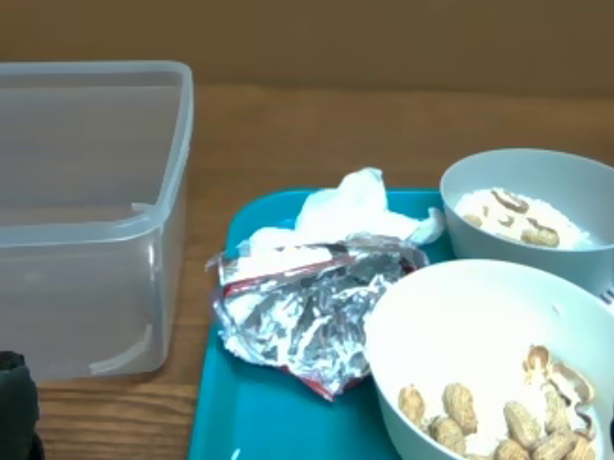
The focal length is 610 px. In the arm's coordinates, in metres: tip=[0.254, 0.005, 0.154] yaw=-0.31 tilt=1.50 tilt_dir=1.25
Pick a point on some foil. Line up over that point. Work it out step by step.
Foil: pixel (297, 297)
Where the gripper would land: below the picture
Error right in the picture ~ -0.008 m
Error up in the picture ~ 0.167 m
Picture right, in the arm's axes = (cos(yaw), sin(yaw)) = (cos(-0.31), sin(-0.31)) = (0.952, -0.305)
Picture up, in the arm's axes = (-sin(yaw), cos(yaw)) = (0.305, 0.952)
Move = error right * picture right + error up * picture up = -0.008 * (0.952, -0.305) + 0.167 * (0.305, 0.952) = (0.043, 0.161) m
Goal = tip + move = (0.254, 0.005) + (0.043, 0.161) = (0.297, 0.166) m
Distance to move = sqrt(0.043**2 + 0.161**2) = 0.167 m
Lined up to begin with (within 0.02 m)? 0.167 >= 0.02, so no
